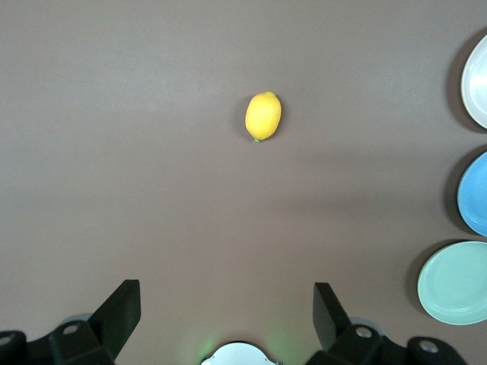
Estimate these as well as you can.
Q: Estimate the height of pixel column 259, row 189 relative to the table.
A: 0.0 inches.
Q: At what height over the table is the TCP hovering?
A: 17.7 inches.
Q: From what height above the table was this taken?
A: 23.3 inches.
